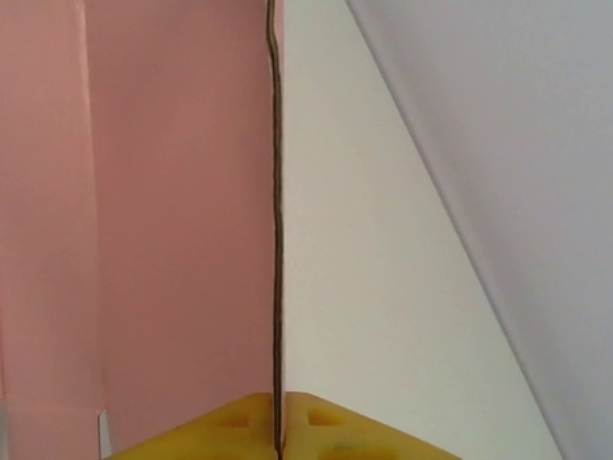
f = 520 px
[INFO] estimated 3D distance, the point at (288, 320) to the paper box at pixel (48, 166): 18.7 centimetres.
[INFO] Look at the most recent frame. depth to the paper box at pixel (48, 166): 19.0 centimetres.
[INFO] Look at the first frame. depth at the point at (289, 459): 6.9 centimetres.
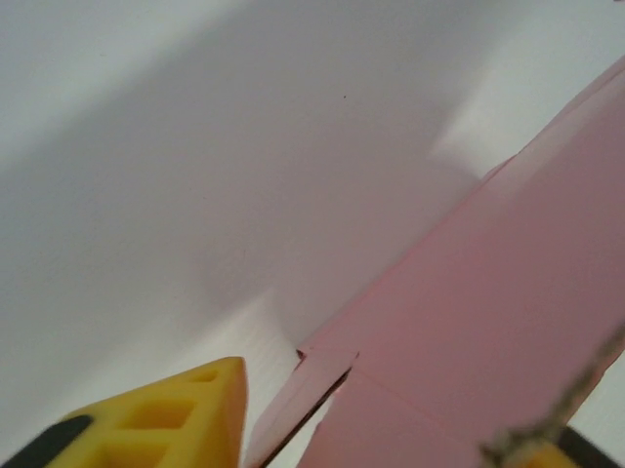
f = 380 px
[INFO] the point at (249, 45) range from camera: 22.6 centimetres.
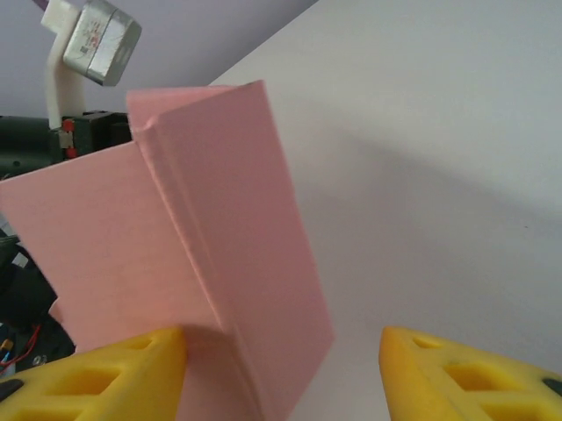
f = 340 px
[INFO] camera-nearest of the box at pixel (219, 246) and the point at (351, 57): The box at pixel (219, 246).
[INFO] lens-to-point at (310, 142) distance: 42.6 centimetres.
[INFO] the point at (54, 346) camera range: 37.8 centimetres.
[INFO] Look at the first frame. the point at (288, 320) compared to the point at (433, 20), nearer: The point at (288, 320).
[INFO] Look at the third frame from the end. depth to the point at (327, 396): 33.6 centimetres.
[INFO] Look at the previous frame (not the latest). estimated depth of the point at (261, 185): 21.6 centimetres.
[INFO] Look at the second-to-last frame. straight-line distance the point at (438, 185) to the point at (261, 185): 11.0 centimetres.
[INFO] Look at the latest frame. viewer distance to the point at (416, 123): 37.0 centimetres.
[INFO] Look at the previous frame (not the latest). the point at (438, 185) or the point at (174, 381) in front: The point at (174, 381).
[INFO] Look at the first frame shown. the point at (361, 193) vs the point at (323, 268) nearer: The point at (323, 268).
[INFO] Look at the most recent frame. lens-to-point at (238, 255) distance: 9.7 centimetres.
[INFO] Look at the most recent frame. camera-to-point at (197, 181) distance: 8.5 centimetres.
